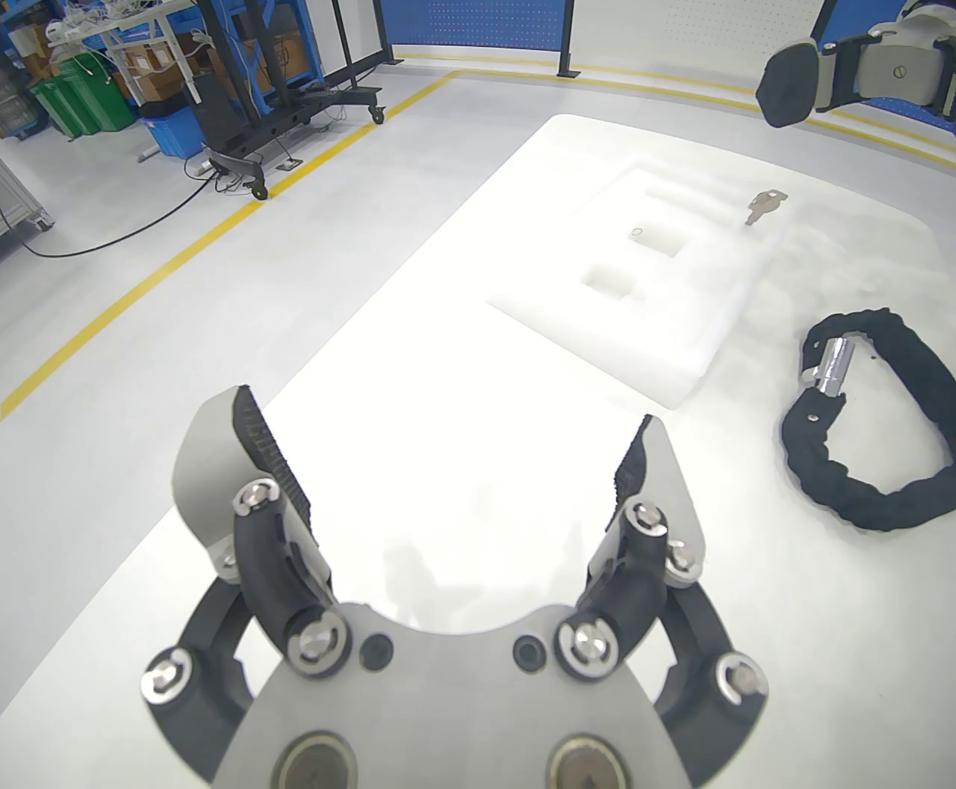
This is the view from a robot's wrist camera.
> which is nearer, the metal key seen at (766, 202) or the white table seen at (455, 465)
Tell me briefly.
I'd say the white table.
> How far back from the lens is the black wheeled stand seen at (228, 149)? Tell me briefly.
Looks like 1739 millimetres.
